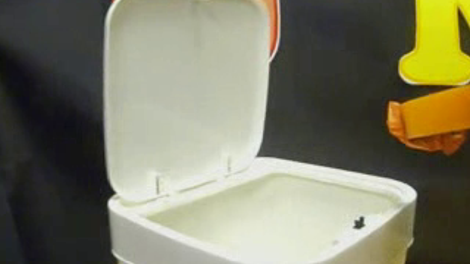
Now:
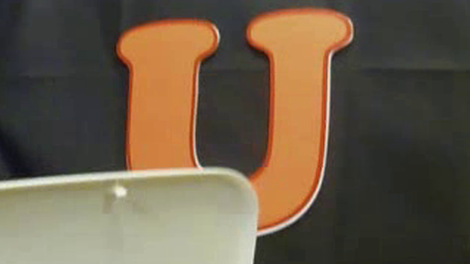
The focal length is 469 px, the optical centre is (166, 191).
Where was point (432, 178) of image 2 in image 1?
[360, 35]
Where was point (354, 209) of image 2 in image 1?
[306, 63]
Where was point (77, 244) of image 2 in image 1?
[181, 34]
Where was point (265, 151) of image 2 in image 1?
hidden
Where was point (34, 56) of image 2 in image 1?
out of view
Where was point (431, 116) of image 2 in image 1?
out of view
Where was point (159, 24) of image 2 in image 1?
out of view
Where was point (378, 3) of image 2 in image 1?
out of view
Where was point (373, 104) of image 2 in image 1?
out of view
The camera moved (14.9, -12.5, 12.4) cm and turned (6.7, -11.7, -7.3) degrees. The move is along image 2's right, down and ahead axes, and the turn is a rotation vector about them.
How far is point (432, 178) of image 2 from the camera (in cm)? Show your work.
Same point in image 1: (360, 35)
Lens distortion: too large to triangulate
Depth by eye ~ 42.5 cm
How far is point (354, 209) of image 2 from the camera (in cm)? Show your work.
Same point in image 1: (306, 63)
Lens distortion: too large to triangulate
Depth by eye ~ 47.8 cm
